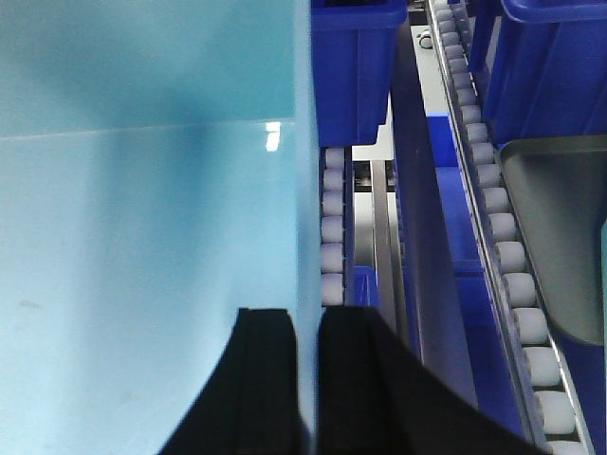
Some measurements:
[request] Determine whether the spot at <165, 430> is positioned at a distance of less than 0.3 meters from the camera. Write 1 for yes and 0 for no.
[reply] 1
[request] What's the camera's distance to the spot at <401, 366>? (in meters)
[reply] 0.089 meters
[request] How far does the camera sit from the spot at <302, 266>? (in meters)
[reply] 0.129 meters
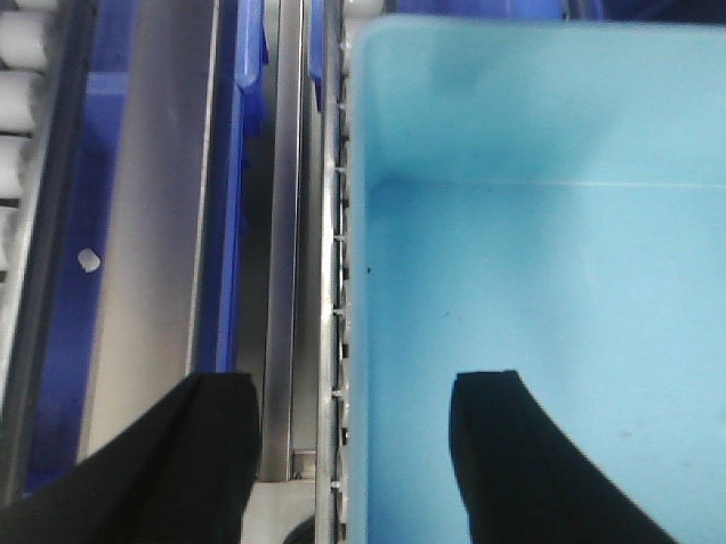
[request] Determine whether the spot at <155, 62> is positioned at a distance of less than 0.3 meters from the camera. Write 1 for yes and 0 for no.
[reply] 1
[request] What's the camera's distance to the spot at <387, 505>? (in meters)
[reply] 0.232 meters
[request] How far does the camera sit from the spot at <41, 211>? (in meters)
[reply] 0.237 meters
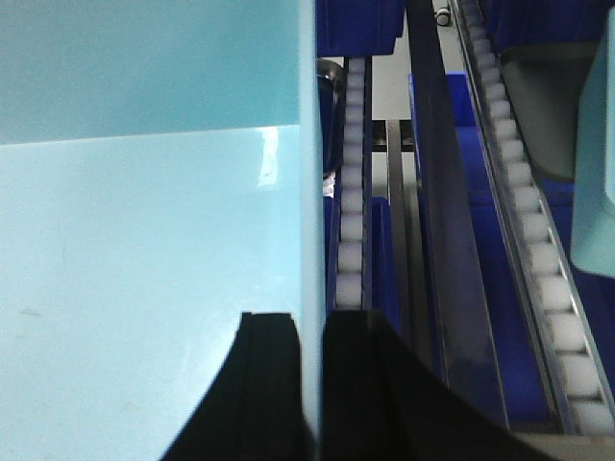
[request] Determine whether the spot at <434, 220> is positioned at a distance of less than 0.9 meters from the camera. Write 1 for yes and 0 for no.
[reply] 1
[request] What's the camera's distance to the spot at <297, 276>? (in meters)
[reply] 0.223 meters
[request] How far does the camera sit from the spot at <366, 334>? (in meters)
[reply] 0.101 meters
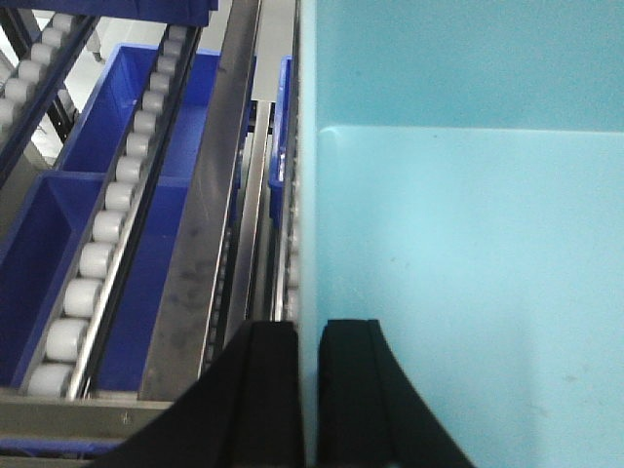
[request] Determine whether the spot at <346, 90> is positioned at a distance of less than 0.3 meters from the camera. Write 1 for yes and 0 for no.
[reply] 1
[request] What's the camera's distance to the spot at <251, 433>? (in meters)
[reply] 0.076 meters
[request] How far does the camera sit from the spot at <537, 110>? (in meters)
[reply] 0.230 meters
